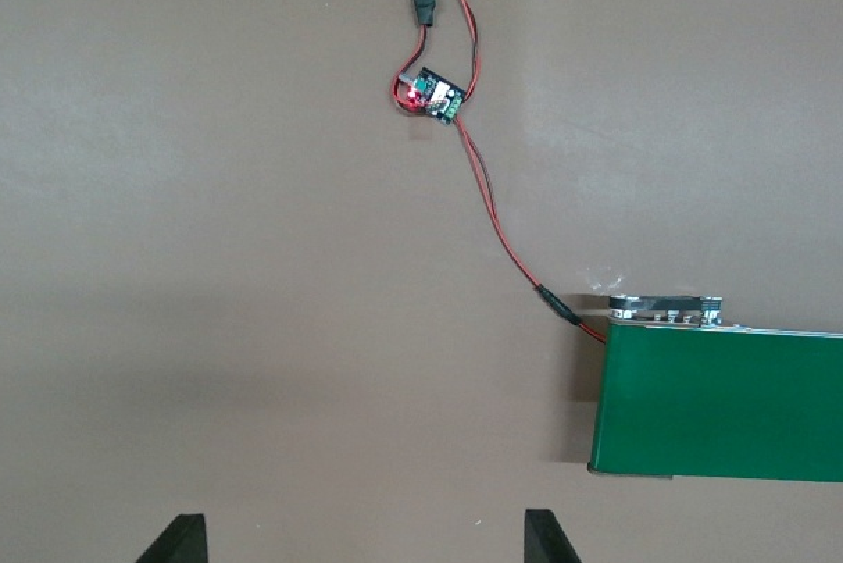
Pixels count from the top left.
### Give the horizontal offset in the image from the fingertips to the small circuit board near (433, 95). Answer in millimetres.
Close to 39mm right.

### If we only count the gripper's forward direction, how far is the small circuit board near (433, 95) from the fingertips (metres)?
It's 0.373m.

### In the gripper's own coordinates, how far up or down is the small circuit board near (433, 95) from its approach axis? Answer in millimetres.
Go 246mm up.

